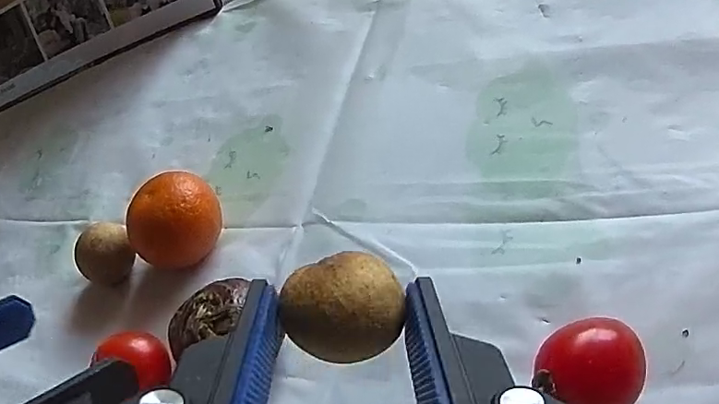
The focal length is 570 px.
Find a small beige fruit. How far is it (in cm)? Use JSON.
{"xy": [343, 302], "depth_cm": 11.3}
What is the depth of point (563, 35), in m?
0.24
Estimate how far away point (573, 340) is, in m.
0.12
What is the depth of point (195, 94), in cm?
30.9
